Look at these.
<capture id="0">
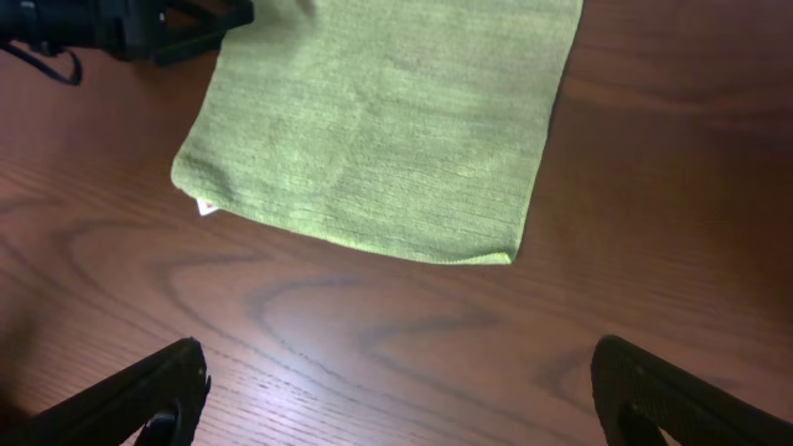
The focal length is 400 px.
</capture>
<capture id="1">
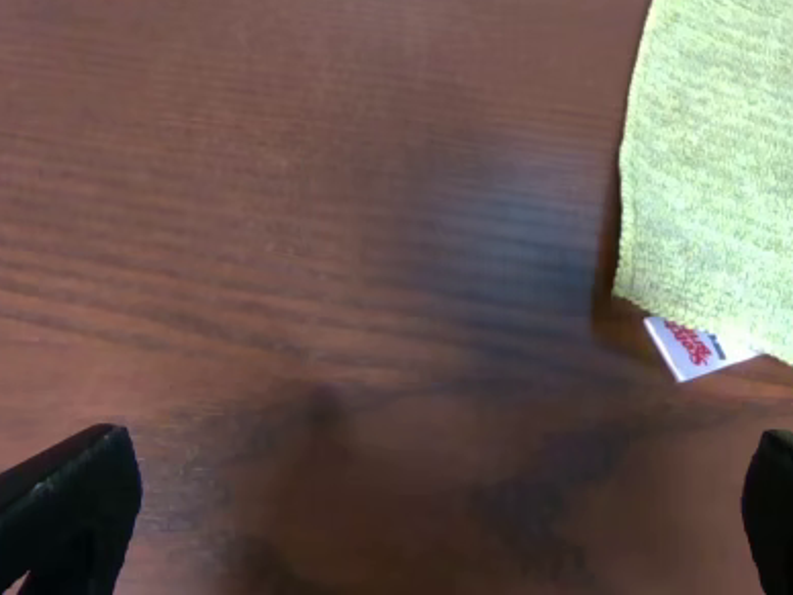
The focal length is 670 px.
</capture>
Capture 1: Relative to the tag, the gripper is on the left.
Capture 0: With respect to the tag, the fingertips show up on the right side of the frame.
